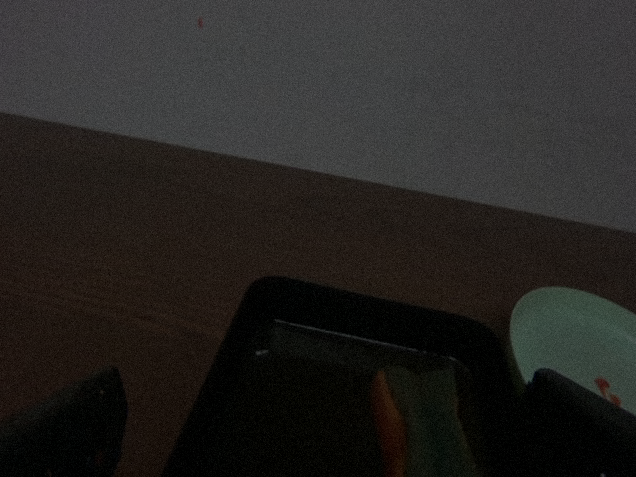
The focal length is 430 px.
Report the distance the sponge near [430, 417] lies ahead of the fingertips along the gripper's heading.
4.2 inches.
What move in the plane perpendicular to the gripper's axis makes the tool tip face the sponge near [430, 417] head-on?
Right by 2.4 inches, down by 5.2 inches.
